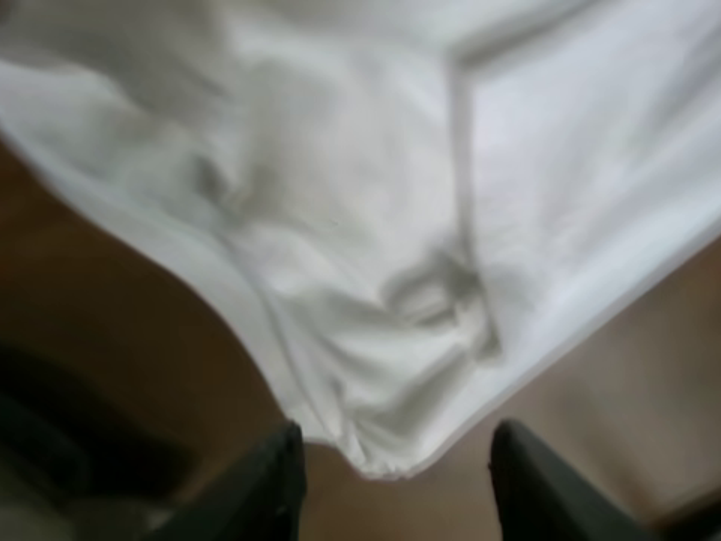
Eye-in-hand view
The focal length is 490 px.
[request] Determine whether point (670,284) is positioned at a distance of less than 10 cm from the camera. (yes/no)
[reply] no
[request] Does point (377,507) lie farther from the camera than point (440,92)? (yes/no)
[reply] yes
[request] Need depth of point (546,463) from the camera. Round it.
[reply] Point (546,463) sits about 7 cm away.
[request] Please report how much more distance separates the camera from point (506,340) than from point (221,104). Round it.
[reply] Estimated 6 cm.
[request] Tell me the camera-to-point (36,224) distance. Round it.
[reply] Estimated at 20 cm.
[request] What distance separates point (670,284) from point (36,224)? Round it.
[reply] Just about 29 cm.
